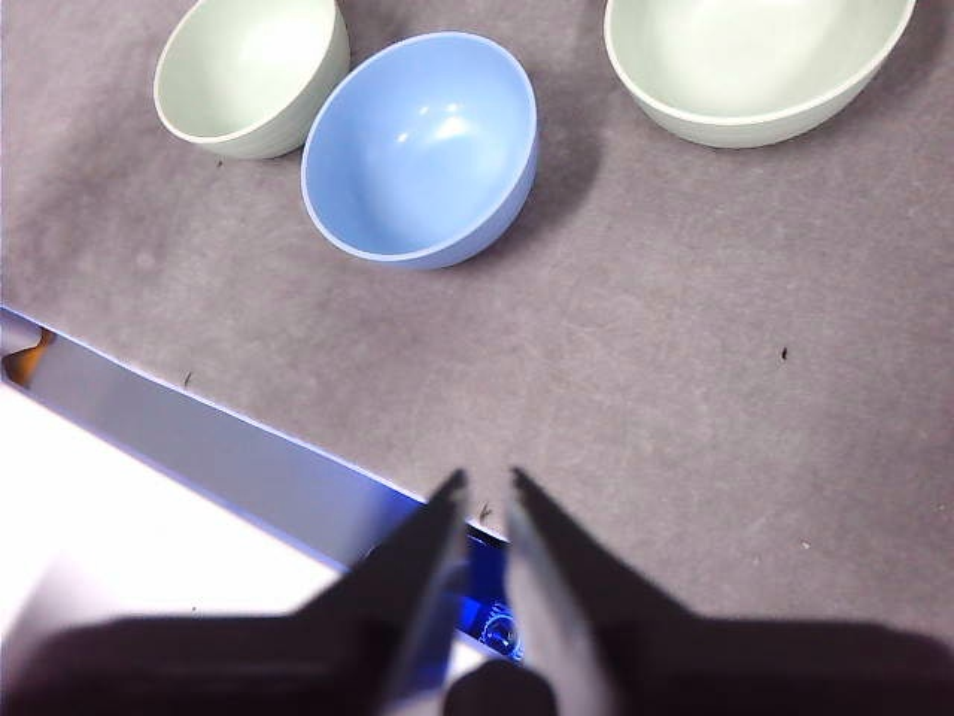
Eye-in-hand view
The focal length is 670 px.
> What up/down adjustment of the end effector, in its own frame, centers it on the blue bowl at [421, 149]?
0.04 m up
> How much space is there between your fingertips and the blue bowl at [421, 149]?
0.32 m
